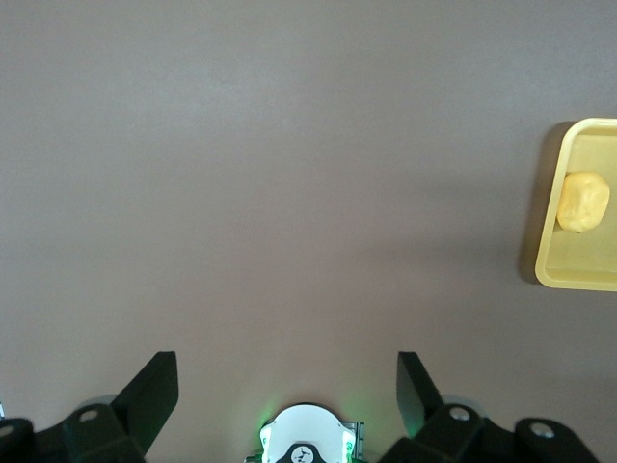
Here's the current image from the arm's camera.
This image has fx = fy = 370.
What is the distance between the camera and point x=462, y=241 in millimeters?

616 mm.

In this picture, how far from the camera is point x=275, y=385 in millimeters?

717 mm.

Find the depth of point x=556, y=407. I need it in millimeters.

675 mm.

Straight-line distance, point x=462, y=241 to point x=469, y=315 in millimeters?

135 mm.

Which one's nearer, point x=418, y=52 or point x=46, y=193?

Point x=418, y=52.

